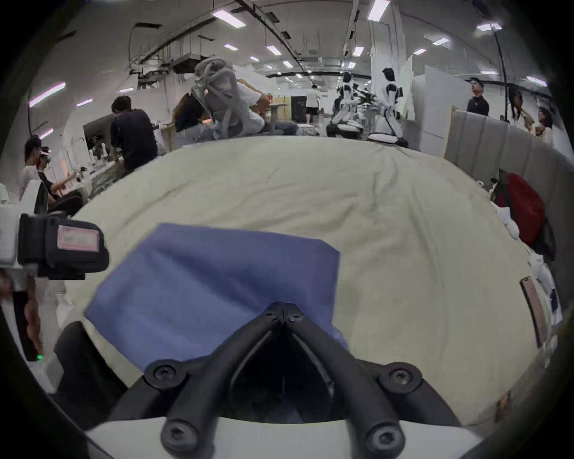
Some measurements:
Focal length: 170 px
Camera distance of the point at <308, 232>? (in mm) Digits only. 232
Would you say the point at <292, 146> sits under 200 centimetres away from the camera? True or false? True.
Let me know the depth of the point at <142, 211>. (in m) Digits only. 0.311
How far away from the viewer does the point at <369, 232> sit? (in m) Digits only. 0.227
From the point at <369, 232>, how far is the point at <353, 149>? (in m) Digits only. 0.548
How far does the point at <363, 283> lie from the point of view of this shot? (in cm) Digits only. 16.5
